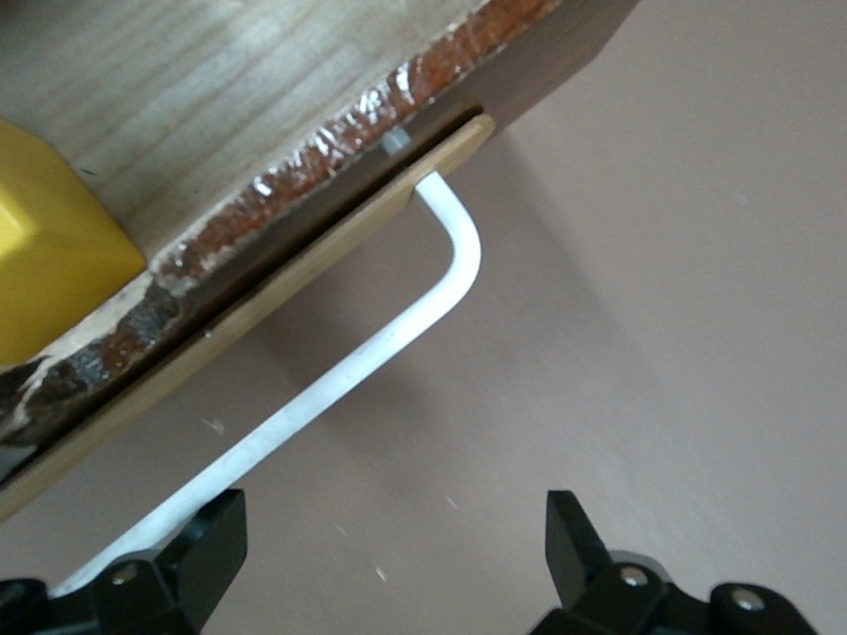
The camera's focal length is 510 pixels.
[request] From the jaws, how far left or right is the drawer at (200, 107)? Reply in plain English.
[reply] The lateral offset of the drawer at (200, 107) from the gripper fingertips is 0.080 metres to the left.
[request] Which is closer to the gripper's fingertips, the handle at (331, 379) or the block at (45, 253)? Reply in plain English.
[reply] Given the handle at (331, 379) and the block at (45, 253), the closer one to the gripper is the handle.
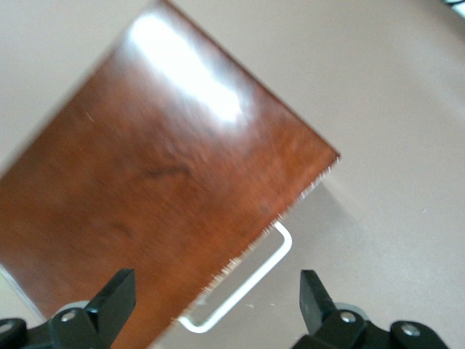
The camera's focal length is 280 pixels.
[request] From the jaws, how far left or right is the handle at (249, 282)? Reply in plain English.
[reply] The lateral offset of the handle at (249, 282) from the gripper fingertips is 0.035 metres to the right.
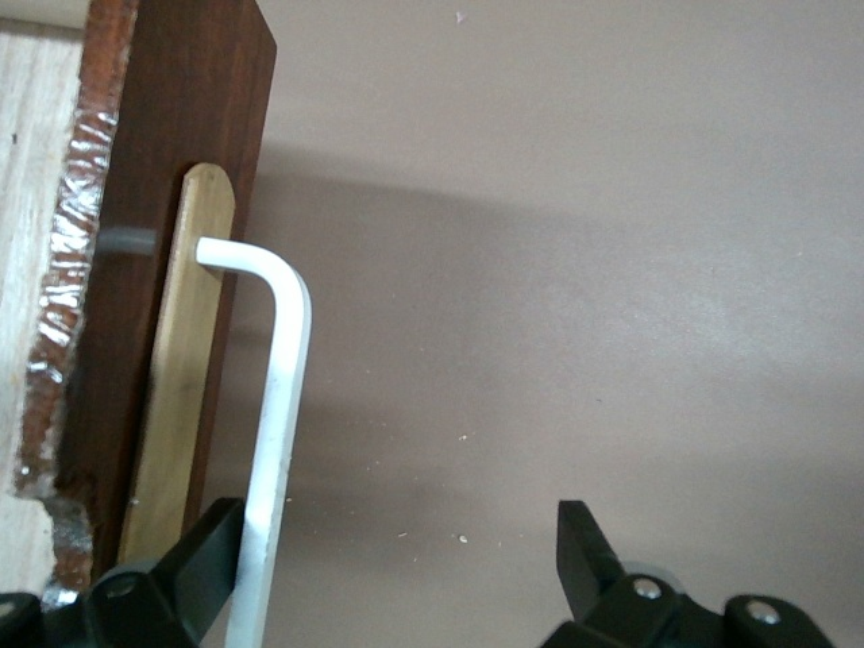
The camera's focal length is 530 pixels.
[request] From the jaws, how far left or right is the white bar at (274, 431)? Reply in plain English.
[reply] The lateral offset of the white bar at (274, 431) from the gripper fingertips is 0.032 metres to the left.
